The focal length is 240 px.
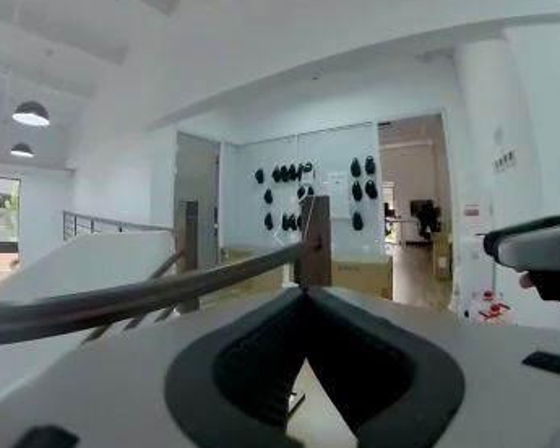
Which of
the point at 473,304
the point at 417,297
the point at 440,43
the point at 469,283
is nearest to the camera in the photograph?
the point at 440,43

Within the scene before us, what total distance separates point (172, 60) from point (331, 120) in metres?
2.21

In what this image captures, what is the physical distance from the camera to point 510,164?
112.6cm

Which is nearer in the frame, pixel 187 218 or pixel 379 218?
pixel 187 218

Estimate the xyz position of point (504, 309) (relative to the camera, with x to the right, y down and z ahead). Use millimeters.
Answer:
(1381, 622, 1215)

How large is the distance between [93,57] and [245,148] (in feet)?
9.25

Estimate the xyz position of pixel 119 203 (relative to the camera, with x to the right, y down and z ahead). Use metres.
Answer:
(-2.431, -0.216, 3.400)

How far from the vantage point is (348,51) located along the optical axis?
3.796 ft

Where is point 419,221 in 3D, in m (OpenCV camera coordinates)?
(3.376, 0.050, 5.482)

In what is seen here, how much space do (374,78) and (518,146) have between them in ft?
8.05

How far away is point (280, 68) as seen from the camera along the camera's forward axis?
1418 mm

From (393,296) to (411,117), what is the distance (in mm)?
2297

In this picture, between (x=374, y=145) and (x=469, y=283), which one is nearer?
(x=469, y=283)

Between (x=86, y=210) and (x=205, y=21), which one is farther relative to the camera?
(x=86, y=210)

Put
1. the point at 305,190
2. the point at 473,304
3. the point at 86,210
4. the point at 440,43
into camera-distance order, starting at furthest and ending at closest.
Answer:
the point at 86,210, the point at 305,190, the point at 473,304, the point at 440,43

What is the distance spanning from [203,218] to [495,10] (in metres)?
3.96

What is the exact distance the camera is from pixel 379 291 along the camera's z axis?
2.62 m

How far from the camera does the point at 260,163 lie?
12.780 ft

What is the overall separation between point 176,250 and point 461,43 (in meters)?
2.75

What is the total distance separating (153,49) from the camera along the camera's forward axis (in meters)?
2.39

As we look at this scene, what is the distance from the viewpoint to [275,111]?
3.67m

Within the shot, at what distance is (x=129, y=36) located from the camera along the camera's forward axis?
253.4 cm

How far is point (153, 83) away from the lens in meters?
2.35
